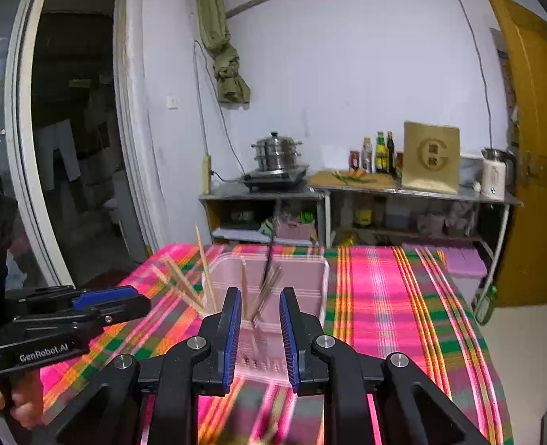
Query: Camera-to-point 372,157 range?
Result: about 4.6 ft
Query: How far is point 227,117 to point 372,157?
Result: about 3.4 ft
Query: depth check: point 452,345 beyond point 227,337?
Result: yep
Query: Report the depth value at point 227,117.
Result: about 5.3 ft
Query: For this image, determine the depth of point 362,325.
Result: about 1.1 ft
Query: I need the actual distance from point 401,230 to point 452,345, not the on-screen one.
Result: about 4.0 ft
